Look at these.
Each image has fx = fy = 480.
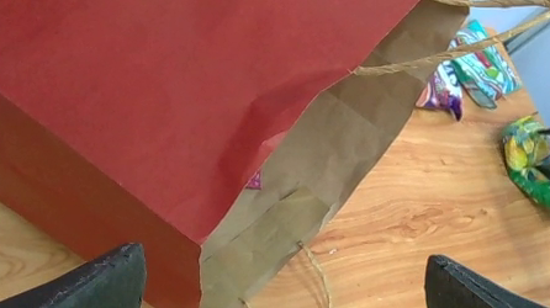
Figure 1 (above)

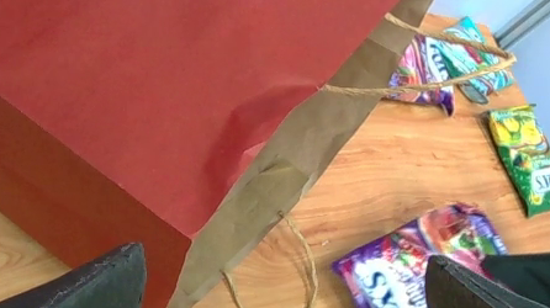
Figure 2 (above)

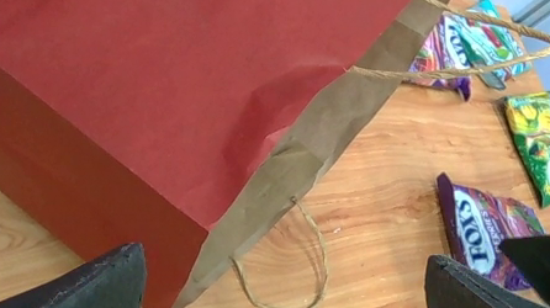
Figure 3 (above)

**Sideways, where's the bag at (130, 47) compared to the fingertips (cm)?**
Taken left-right from the claw, the bag at (130, 47) is located 7.8 cm left.

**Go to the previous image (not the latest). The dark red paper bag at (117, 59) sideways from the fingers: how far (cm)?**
To line the gripper up with the dark red paper bag at (117, 59), it needs to move 9.3 cm left.

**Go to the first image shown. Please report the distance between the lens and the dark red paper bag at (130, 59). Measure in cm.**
Measured from the camera, the dark red paper bag at (130, 59) is 23.7 cm away.

